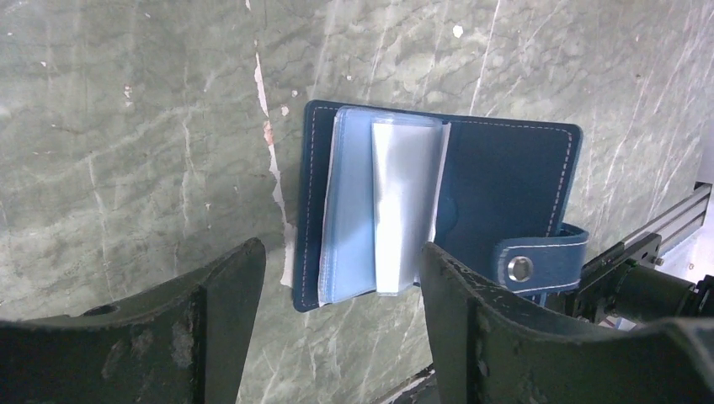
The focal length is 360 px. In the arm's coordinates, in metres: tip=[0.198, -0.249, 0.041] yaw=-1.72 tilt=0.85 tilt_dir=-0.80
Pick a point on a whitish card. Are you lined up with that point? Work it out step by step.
Whitish card: at (406, 210)
Spot straight below the gripper: (310, 229)
Offset right in the image ≈ 0.039 m
Offset up in the image ≈ 0.008 m
Image right, in the arm's axes = (cos(yaw), sin(yaw)) = (cos(-1.72), sin(-1.72)) = (-0.149, -0.989)
Image up, in the arm's axes = (-sin(yaw), cos(yaw)) = (0.989, -0.149)
Move = offset right × image right + offset up × image up = 0.039 × (-0.149, -0.989) + 0.008 × (0.989, -0.149) = (0.002, -0.040) m
New position = tip + move = (0.198, -0.249) + (0.002, -0.040) = (0.200, -0.289) m
Length of the move = √(0.002² + (-0.040)²) = 0.040 m
Lined up (within 0.02 m)? 0.040 ≥ 0.02, so no
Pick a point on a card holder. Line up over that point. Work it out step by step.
Card holder: at (505, 185)
Spot straight below the gripper: (310, 229)
Offset right in the image ≈ 0.066 m
Offset up in the image ≈ 0.024 m
Image right, in the arm's axes = (cos(yaw), sin(yaw)) = (cos(-1.72), sin(-1.72)) = (-0.149, -0.989)
Image up, in the arm's axes = (-sin(yaw), cos(yaw)) = (0.989, -0.149)
Move = offset right × image right + offset up × image up = 0.066 × (-0.149, -0.989) + 0.024 × (0.989, -0.149) = (0.014, -0.069) m
New position = tip + move = (0.198, -0.249) + (0.014, -0.069) = (0.212, -0.318) m
Length of the move = √(0.014² + (-0.069)²) = 0.070 m
Already lined up (within 0.02 m)? 0.070 ≥ 0.02, so no
